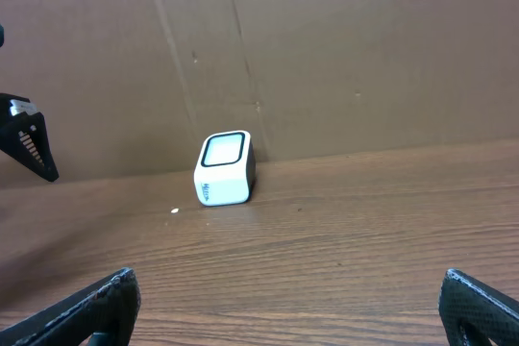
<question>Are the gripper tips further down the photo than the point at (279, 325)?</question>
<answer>No.</answer>
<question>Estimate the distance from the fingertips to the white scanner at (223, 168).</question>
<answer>Looks like 0.43 m.</answer>
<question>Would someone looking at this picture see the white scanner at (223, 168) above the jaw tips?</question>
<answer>Yes.</answer>
